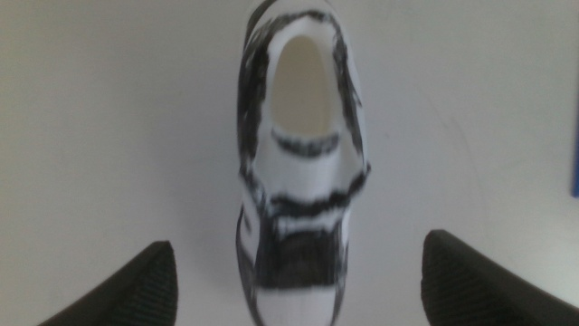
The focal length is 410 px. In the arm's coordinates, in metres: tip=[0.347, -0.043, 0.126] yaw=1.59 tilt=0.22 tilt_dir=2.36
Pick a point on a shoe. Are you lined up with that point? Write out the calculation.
Shoe: pixel (298, 181)
Going straight down, the gripper lands at: (281, 217)
Offset right in the image ≈ 0.007 m
Offset up in the image ≈ 0.015 m
Image right, in the arm's axes = (cos(yaw), sin(yaw)) = (cos(1.59), sin(1.59)) = (-0.019, 1.000)
Image up, in the arm's axes = (-sin(yaw), cos(yaw)) = (-1.000, -0.019)
Move = offset right * image right + offset up * image up = 0.007 * (-0.019, 1.000) + 0.015 * (-1.000, -0.019) = (-0.015, 0.007) m
New position = tip + move = (0.347, -0.043) + (-0.015, 0.007) = (0.332, -0.036) m
Distance to move = sqrt((-0.015)^2 + 0.007^2) = 0.017 m
Lined up (within 0.02 m)? 0.017 < 0.02, so yes
